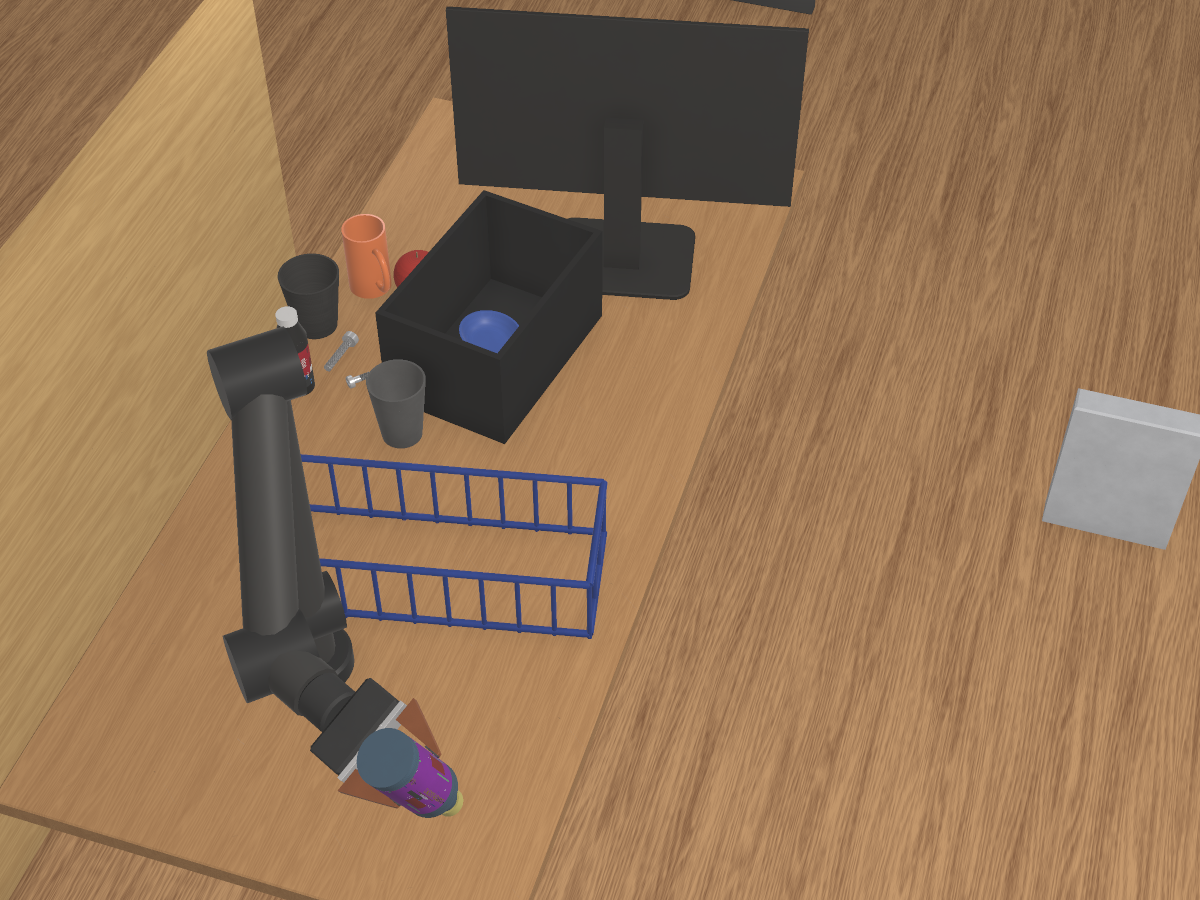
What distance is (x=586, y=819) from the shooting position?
3.05 m

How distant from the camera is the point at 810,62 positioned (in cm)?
451.7

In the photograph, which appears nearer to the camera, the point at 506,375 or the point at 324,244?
the point at 506,375

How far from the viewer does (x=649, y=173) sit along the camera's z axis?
8.704 feet

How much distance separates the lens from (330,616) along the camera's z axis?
2159mm

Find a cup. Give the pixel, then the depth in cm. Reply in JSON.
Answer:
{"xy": [312, 292], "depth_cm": 268.8}

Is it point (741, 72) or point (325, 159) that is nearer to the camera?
point (741, 72)

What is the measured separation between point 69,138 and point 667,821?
234.9 cm

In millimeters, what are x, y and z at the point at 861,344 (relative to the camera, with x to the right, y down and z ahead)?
(566, -228, 3830)

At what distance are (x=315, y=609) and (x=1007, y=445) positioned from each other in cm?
190.8

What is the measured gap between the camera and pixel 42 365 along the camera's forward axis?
2.66 m

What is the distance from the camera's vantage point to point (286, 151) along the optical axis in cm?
427.4

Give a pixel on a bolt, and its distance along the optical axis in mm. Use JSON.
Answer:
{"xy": [347, 343], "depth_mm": 2645}

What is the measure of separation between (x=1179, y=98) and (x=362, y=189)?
2.04m

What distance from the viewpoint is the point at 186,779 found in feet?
7.08

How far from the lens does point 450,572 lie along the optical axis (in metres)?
2.23

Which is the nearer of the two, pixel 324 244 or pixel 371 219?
pixel 371 219

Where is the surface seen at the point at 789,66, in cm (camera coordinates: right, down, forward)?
(26.6, -53.8, 248.6)

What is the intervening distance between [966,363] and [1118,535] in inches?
21.15
